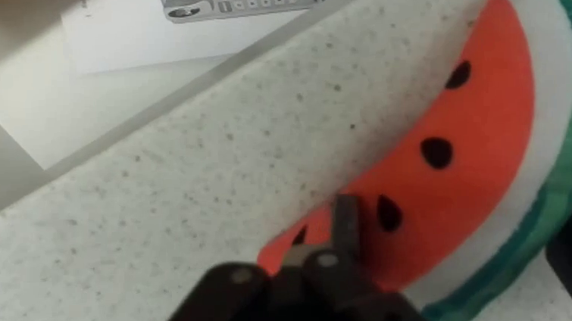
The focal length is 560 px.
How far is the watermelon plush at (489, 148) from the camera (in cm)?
14.4
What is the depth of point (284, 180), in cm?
18.6
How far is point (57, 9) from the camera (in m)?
0.317
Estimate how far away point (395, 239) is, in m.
0.147
